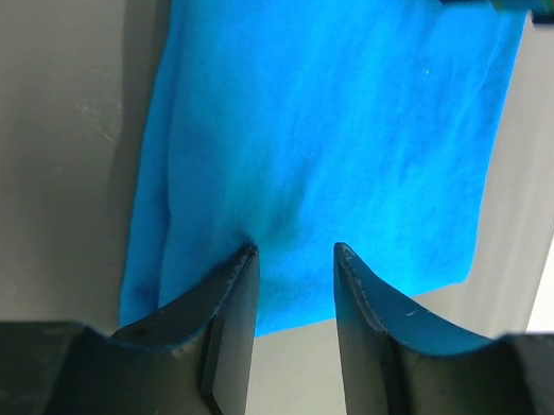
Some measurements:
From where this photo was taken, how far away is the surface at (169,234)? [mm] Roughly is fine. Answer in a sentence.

I'd say 121 mm.

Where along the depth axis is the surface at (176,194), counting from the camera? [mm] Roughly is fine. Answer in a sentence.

The surface at (176,194) sits about 118 mm away.

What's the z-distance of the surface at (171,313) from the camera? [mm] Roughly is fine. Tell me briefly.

86 mm, roughly.

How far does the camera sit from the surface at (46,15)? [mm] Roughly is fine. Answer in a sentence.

It's about 91 mm away.

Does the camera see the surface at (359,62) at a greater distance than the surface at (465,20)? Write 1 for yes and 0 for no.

0

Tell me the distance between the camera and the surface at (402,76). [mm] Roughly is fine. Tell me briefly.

Approximately 173 mm.

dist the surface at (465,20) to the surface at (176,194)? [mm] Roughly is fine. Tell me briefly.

Best guess: 162 mm.

